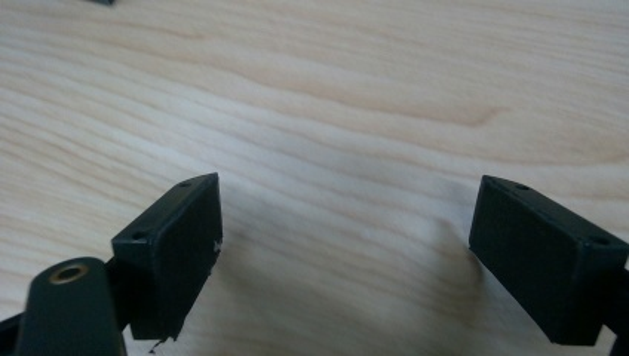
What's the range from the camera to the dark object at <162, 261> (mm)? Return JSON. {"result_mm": 73}
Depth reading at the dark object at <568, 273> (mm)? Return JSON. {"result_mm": 71}
